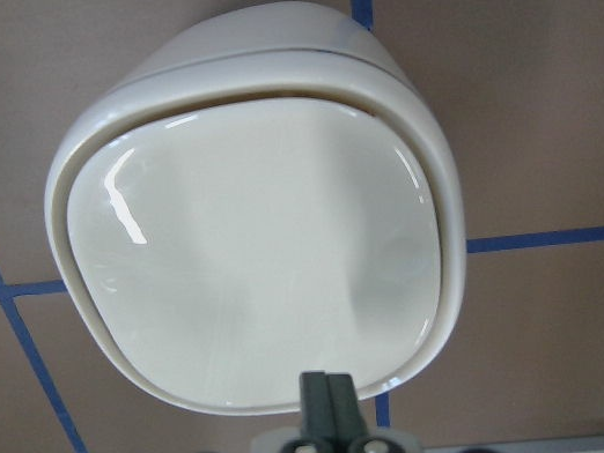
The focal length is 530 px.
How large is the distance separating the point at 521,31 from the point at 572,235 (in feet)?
0.424

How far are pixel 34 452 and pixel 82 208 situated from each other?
0.369 meters

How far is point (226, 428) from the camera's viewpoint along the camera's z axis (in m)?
0.415

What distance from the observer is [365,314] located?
0.573ft

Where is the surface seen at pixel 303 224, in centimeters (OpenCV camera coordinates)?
(0.0, -0.1, 15.7)

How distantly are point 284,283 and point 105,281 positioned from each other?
5.6 centimetres

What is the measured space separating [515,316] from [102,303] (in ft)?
0.900

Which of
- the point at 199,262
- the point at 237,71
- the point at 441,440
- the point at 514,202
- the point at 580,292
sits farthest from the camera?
the point at 441,440

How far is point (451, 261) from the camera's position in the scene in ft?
0.546

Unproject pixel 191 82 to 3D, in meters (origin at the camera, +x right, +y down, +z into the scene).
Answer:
(-0.029, -0.037, 0.137)

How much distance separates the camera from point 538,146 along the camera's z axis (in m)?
0.290

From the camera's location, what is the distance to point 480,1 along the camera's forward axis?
25.1 centimetres

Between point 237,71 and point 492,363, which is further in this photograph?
point 492,363

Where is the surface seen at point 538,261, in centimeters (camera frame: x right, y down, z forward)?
(14.4, 2.1, 33.0)

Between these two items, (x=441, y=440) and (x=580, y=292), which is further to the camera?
(x=441, y=440)

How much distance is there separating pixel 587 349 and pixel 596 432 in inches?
3.62

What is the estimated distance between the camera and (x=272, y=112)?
0.454 feet

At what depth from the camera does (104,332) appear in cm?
18.2

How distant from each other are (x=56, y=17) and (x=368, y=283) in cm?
20.4

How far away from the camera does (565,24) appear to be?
257 mm

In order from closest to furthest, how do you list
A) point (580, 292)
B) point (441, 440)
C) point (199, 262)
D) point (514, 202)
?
point (199, 262) → point (514, 202) → point (580, 292) → point (441, 440)

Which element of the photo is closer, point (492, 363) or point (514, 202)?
point (514, 202)

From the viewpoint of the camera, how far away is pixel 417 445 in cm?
13.8
